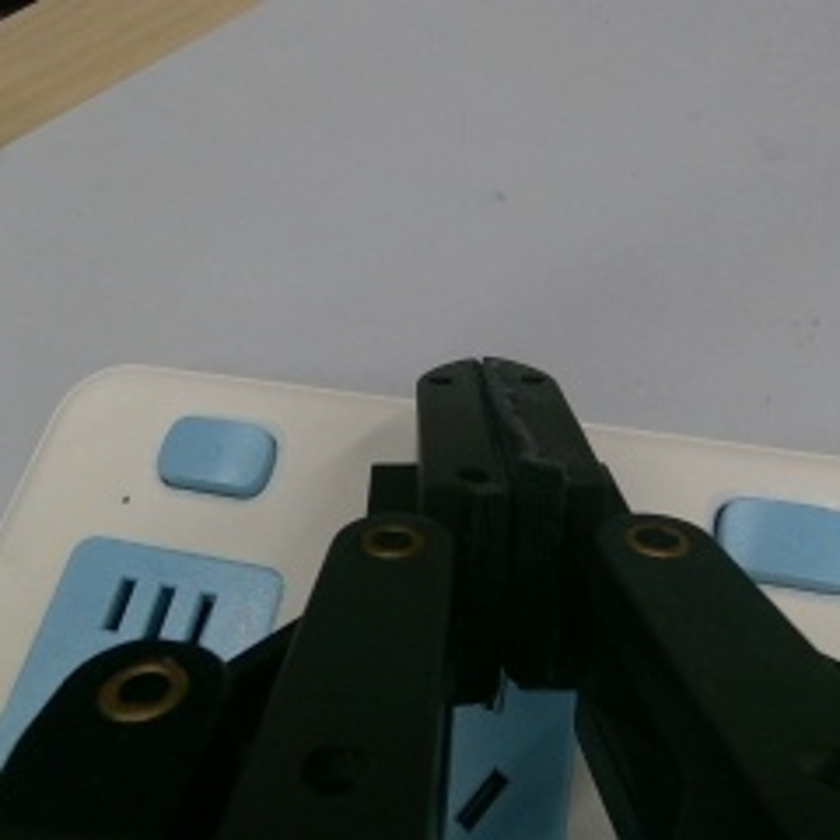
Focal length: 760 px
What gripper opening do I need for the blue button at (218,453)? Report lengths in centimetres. Maybe 1.1 centimeters.
